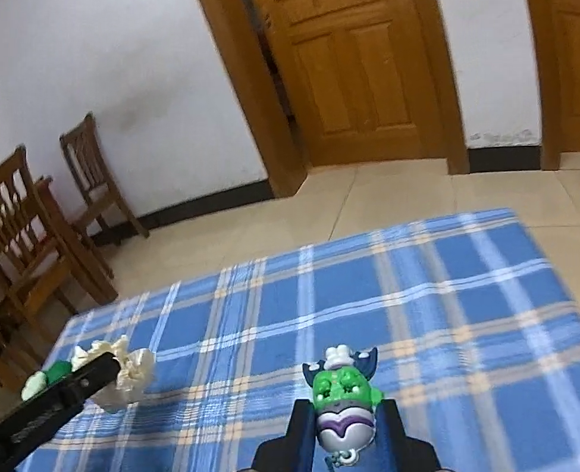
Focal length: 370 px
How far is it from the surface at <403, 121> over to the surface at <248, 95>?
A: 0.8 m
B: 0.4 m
A: 0.8 m
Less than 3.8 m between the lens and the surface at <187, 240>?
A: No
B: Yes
B: Yes
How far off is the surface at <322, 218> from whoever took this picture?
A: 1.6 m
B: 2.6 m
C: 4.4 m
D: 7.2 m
A: 1.6 m
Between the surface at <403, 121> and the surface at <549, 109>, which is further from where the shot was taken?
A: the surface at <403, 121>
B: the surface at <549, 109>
A: the surface at <403, 121>
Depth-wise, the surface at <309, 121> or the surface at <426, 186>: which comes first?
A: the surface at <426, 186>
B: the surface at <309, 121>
A: the surface at <426, 186>
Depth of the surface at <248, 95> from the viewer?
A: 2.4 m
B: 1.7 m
B: 1.7 m
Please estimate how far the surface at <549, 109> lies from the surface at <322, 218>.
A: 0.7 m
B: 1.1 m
B: 1.1 m
